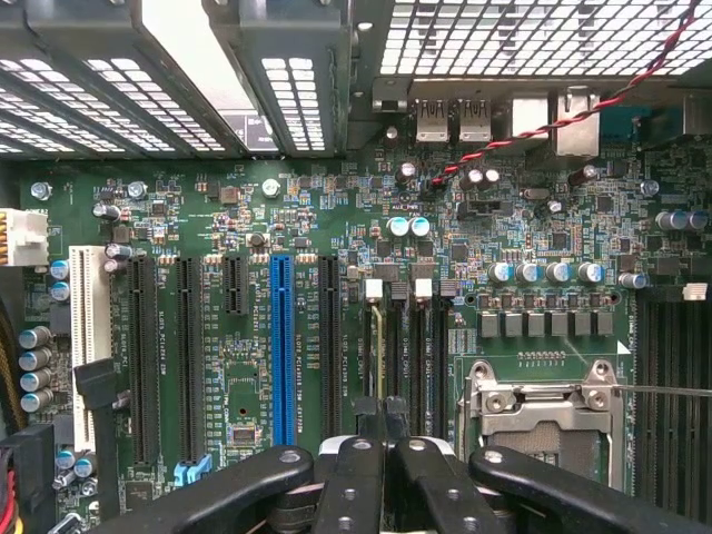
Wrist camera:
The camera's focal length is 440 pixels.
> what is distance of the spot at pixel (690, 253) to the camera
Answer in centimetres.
I'd estimate 20.1 cm.
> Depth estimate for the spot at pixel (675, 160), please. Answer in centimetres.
That's 19.9 cm.
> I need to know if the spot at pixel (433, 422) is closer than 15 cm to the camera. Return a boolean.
false
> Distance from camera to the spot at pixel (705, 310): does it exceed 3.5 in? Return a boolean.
true
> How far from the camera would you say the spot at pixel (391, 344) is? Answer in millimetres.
Maybe 194 mm.
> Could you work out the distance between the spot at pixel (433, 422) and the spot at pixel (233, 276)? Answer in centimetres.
It's about 10.9 cm.
